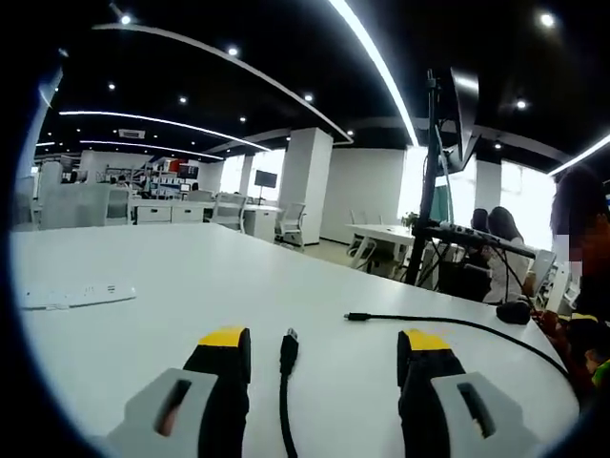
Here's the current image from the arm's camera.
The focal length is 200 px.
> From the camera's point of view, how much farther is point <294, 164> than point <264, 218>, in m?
1.32 meters
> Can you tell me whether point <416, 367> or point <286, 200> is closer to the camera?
point <416, 367>
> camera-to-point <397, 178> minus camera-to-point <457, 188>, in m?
0.71 meters
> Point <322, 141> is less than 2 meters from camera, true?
no
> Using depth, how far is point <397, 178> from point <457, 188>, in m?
1.40 meters
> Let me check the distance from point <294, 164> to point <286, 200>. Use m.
0.80 meters
